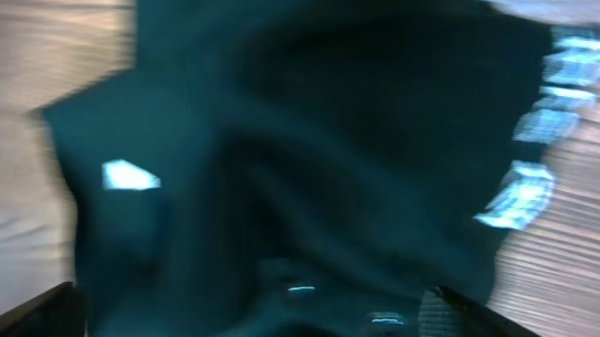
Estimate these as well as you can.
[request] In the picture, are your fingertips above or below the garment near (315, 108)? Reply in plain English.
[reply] The fingertips appear below the garment near (315, 108) in the picture.
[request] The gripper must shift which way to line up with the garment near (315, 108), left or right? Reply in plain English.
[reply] To bring the tool in line with the garment, nudge it right.
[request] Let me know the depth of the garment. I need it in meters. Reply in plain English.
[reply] Relative to the camera, the garment sits at a depth of 0.186 metres.
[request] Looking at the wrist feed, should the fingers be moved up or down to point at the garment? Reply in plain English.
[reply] In image space, the end effector points at the garment after moving up.
